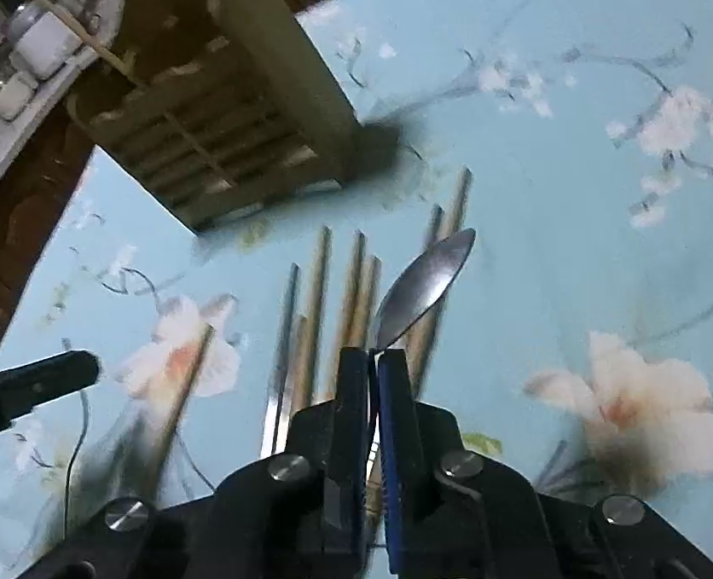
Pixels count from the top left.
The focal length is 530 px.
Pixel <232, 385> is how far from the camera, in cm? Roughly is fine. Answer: 27
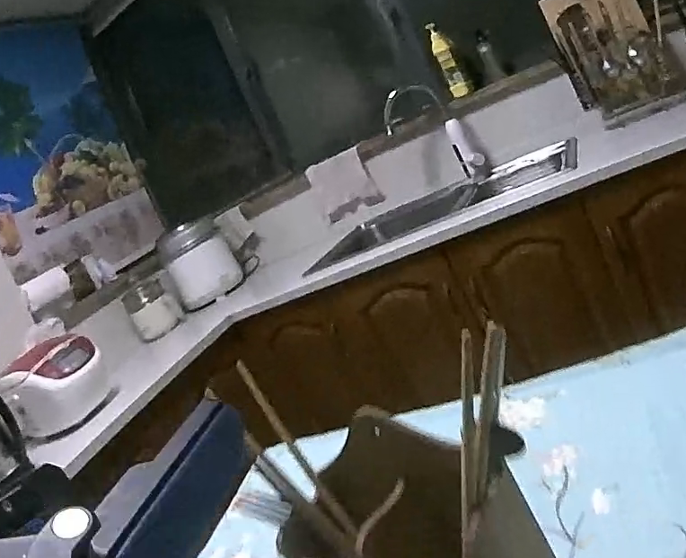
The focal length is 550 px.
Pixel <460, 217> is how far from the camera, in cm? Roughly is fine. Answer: 130
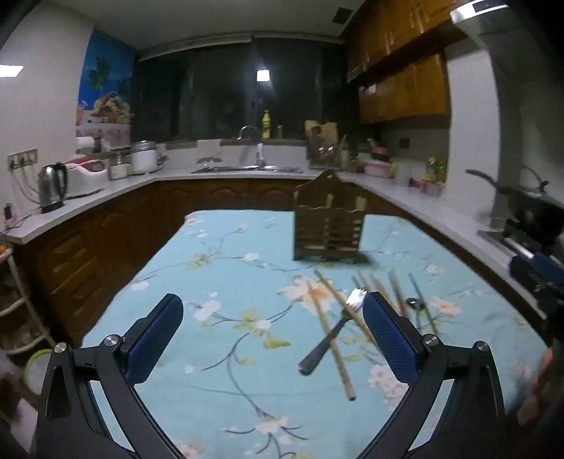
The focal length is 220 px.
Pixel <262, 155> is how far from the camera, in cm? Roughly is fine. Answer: 177
